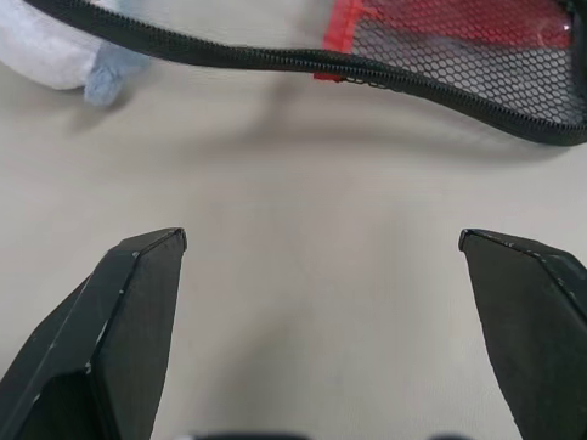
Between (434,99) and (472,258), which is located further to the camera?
(434,99)

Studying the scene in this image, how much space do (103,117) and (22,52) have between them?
0.042 meters

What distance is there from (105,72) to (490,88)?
162mm

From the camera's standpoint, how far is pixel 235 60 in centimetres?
16.1

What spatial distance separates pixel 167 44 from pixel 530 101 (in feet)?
0.476

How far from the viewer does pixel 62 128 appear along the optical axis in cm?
21.6

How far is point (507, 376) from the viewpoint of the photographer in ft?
0.277

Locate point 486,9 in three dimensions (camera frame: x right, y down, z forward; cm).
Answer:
(9.1, -10.0, 22.3)

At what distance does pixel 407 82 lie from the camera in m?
0.174

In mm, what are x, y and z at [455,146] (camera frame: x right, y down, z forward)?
(65, -30, 194)

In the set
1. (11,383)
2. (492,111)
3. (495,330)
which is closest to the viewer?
(11,383)

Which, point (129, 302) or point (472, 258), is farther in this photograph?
point (472, 258)

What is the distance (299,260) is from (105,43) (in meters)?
0.125

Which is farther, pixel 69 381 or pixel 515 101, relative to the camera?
pixel 515 101

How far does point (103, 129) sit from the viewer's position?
21.3 centimetres

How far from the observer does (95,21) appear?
159 mm

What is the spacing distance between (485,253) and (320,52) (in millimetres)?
103

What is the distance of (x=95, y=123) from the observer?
215 millimetres

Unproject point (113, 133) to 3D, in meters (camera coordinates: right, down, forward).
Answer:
(-0.080, -0.039, 0.211)

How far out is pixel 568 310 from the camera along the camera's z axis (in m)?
0.068

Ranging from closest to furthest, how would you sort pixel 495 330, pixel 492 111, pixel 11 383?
pixel 11 383
pixel 495 330
pixel 492 111

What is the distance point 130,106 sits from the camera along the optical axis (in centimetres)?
21.7

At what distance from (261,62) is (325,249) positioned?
0.068 metres
